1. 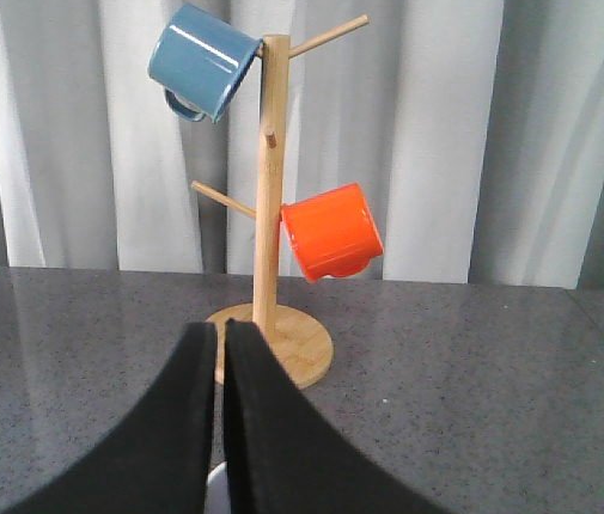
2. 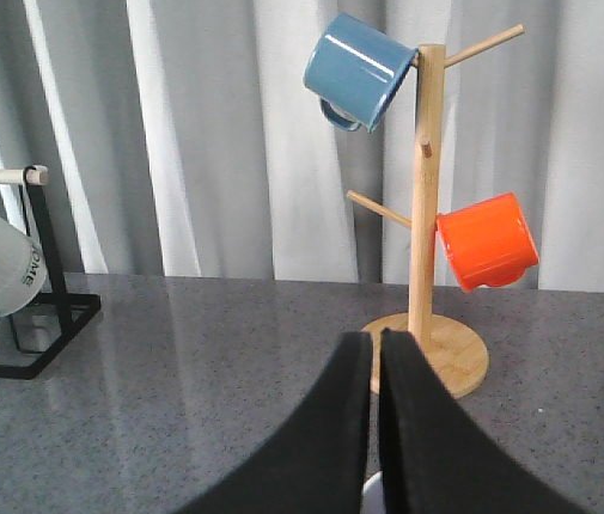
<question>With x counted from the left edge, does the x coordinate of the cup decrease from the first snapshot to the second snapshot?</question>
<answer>No</answer>
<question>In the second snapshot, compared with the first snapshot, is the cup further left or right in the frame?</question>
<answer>Right</answer>
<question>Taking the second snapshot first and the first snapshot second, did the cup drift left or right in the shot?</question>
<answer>Left</answer>
